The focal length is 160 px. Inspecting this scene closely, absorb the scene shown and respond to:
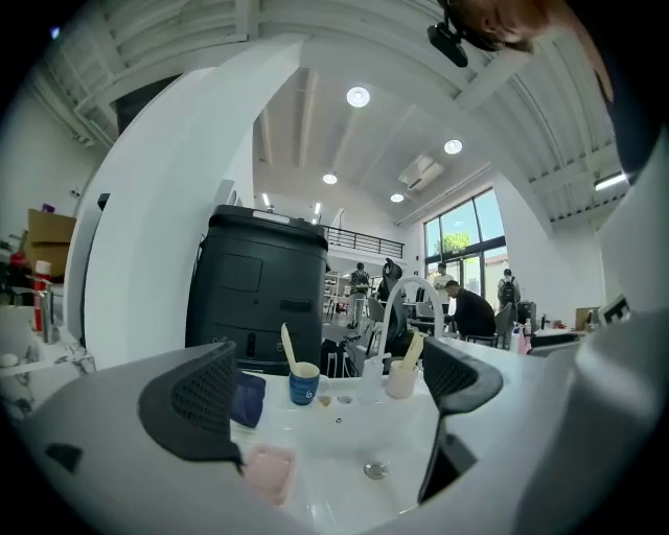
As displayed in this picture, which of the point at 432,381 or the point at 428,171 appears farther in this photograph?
the point at 428,171

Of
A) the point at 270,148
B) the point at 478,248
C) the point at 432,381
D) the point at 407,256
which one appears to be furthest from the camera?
the point at 407,256

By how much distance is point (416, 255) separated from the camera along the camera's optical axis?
622.4cm

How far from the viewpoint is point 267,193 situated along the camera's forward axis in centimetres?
552.1

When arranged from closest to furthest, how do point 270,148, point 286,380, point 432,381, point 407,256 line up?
point 432,381 < point 286,380 < point 270,148 < point 407,256

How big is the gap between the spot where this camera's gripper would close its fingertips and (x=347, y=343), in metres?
1.131

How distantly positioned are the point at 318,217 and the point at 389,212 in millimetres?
3247

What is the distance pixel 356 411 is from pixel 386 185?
671.1cm

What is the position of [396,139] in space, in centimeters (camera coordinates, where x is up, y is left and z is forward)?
(392.7, -188.7, 387.7)

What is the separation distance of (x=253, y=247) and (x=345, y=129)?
546.7 centimetres

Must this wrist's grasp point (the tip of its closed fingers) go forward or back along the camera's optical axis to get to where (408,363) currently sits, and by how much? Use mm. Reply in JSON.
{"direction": "forward", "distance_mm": 308}

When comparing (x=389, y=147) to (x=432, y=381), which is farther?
(x=389, y=147)

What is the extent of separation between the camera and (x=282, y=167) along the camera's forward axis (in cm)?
537.2

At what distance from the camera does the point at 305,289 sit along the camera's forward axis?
594 millimetres

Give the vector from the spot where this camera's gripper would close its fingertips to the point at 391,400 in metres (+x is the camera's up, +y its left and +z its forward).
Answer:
(-0.322, -0.150, 0.241)

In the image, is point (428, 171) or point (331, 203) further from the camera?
point (331, 203)

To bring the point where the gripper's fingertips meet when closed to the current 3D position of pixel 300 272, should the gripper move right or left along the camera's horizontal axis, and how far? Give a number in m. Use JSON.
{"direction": "left", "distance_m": 0.140}

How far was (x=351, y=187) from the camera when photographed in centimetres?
605.9

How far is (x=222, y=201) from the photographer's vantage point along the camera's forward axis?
1.440 metres

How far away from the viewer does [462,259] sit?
14.769ft

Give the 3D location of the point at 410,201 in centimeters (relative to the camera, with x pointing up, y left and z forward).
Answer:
(279.8, -317.0, 601.0)

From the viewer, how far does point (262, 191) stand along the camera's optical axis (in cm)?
545.8

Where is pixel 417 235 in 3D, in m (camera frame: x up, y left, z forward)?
(1.375, -3.570, 6.315)

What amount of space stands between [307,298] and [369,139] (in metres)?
5.582

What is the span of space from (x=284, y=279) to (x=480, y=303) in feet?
7.263

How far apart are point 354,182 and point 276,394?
22.114 ft

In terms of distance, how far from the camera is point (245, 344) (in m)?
0.473
